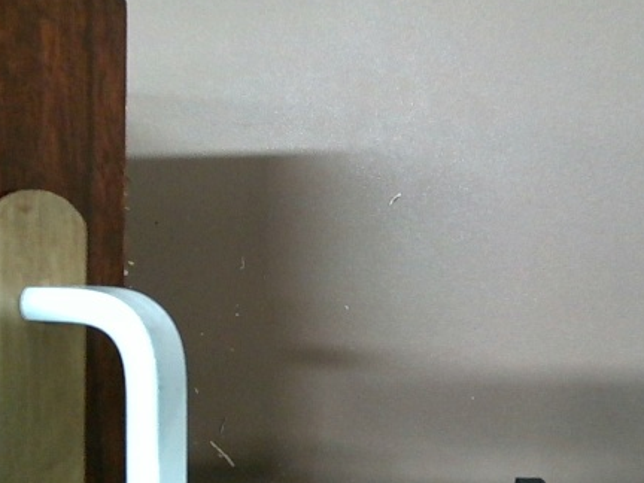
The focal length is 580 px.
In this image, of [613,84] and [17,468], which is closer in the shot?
[17,468]

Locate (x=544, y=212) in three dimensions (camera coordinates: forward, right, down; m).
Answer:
(0.250, 0.099, -0.013)

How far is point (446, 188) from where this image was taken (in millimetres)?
262

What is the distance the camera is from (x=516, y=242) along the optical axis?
253 millimetres

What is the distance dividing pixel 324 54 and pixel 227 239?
0.327 ft

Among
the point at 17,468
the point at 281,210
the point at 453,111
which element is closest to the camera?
the point at 17,468

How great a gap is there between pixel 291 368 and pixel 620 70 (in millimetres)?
202

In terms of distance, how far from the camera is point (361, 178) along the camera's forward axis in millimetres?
273

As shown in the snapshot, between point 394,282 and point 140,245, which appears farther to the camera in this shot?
point 140,245

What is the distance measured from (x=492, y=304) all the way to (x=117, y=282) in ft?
0.52

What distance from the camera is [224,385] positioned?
287mm

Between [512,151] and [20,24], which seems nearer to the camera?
[20,24]

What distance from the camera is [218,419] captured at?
0.944 feet

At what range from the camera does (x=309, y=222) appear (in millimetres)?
279

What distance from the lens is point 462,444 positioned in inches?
10.08

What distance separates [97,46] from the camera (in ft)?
0.55

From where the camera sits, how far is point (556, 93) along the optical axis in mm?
250

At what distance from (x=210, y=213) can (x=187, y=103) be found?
5.6 centimetres

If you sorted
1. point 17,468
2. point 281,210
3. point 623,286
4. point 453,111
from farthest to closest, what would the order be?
point 281,210
point 453,111
point 623,286
point 17,468

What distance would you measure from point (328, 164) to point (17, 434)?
0.18m

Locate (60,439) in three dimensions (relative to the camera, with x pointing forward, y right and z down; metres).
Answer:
(0.141, -0.062, 0.047)

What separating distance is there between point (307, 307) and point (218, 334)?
0.05 metres

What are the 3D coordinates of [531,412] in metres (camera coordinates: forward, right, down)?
(0.248, 0.094, 0.077)
